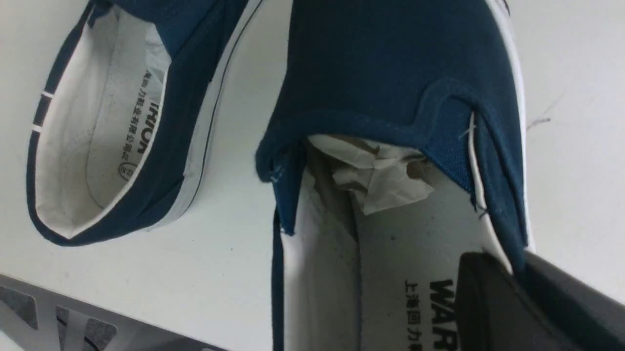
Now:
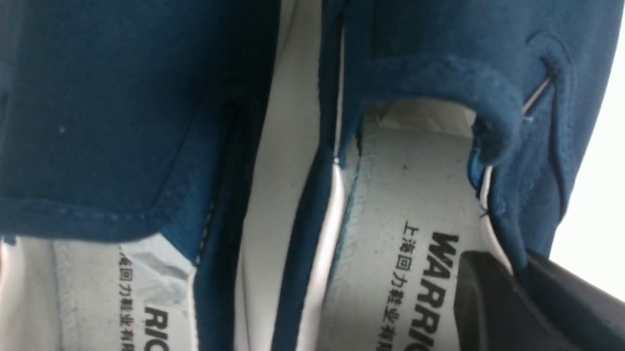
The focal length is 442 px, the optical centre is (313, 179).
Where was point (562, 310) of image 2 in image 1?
on the gripper
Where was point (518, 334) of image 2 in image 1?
on the gripper
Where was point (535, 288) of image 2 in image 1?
on the gripper
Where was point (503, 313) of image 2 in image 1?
on the gripper
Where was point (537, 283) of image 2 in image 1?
on the gripper
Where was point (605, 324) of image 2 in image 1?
on the gripper
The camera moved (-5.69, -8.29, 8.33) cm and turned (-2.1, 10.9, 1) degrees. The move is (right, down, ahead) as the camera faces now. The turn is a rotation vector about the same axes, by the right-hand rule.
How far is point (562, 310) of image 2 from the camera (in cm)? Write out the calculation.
Match in image 1: it moves with the camera, so can't triangulate
Depth by eye ≈ 8.8 cm
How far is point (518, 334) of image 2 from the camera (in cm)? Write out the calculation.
Match in image 1: it moves with the camera, so can't triangulate
Depth by eye ≈ 8.4 cm
